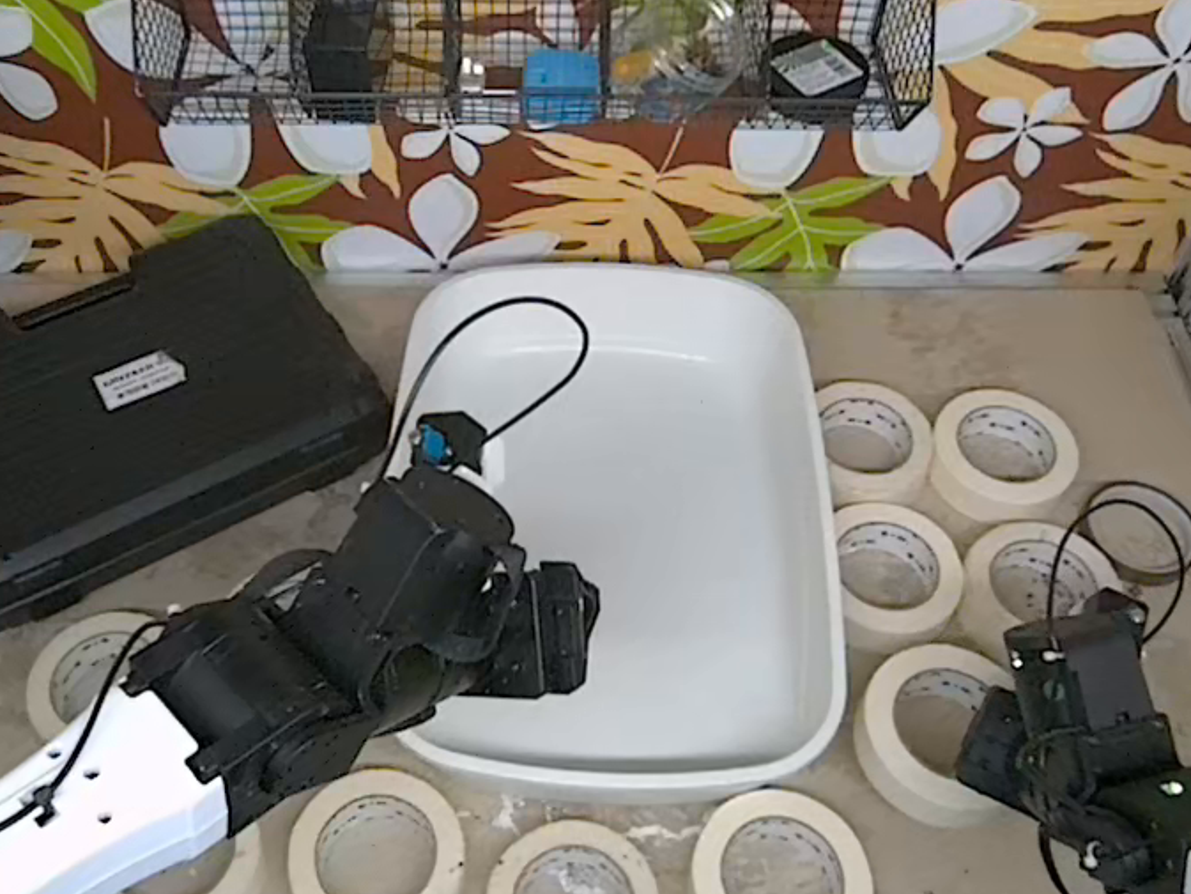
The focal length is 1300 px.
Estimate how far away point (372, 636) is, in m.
0.548
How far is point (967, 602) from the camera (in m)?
0.980
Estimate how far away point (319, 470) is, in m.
1.042
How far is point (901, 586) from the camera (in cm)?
102.6
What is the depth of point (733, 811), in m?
0.877
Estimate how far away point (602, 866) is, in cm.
86.1
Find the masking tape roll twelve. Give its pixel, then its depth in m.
(783, 880), 0.880 m
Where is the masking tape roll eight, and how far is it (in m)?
(878, 445), 1.115 m
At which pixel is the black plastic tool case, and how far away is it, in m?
(98, 432), 1.039 m
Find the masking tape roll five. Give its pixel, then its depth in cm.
(1000, 454), 111.0 cm
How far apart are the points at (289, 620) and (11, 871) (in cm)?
15.8
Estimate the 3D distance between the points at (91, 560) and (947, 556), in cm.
65.6
